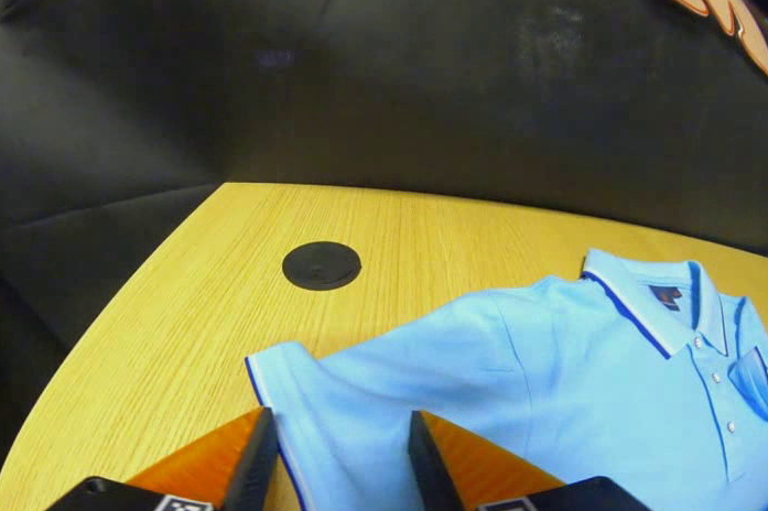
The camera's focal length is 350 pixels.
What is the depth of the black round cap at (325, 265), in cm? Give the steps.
Actual size: about 5.3 cm
Endpoints: (282, 265), (360, 265)
Apparent size = 360 - 282 = 78 px
Distance = focal length * actual size / apparent size = 350 * 5.3 / 78 = 23.8 cm
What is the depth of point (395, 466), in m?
0.128
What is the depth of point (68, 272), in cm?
35.0
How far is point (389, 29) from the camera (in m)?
0.214
